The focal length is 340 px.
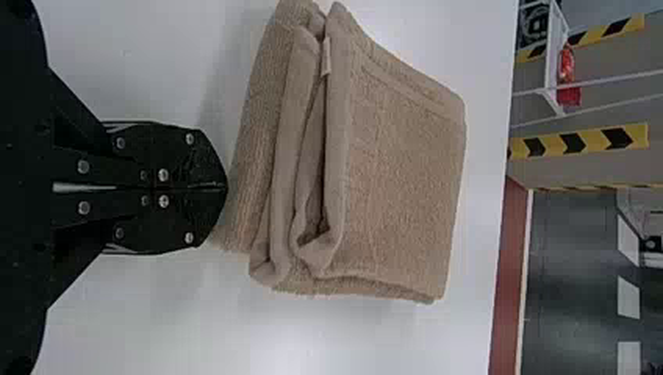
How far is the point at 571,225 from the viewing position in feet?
11.786

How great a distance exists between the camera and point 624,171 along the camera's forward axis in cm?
196.7

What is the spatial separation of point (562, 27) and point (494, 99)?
1880 millimetres

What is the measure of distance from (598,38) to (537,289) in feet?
6.515

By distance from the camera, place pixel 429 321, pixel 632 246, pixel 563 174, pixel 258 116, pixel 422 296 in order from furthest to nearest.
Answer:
pixel 632 246
pixel 563 174
pixel 429 321
pixel 422 296
pixel 258 116

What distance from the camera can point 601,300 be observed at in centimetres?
429.6

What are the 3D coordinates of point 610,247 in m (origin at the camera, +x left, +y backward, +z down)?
(-3.905, -4.792, 0.879)

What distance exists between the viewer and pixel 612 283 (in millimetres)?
4733

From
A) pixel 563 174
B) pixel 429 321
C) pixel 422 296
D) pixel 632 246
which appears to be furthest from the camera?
pixel 632 246

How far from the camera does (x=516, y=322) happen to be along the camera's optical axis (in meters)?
2.566

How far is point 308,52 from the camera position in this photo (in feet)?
0.677

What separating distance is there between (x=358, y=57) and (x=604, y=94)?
2101mm

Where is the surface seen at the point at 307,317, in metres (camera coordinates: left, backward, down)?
(0.022, -0.248, 0.097)

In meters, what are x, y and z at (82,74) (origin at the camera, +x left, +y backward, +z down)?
(0.125, -0.166, -0.055)

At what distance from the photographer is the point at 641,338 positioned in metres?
5.888

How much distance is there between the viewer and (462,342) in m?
0.383

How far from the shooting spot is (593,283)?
4073 mm

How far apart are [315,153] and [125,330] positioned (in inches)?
5.46

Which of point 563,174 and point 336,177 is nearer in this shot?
point 336,177

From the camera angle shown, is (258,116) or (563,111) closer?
(258,116)

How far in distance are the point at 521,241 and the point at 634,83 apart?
1.367 metres

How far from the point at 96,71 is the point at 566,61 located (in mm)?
2114

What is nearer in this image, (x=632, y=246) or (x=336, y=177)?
(x=336, y=177)
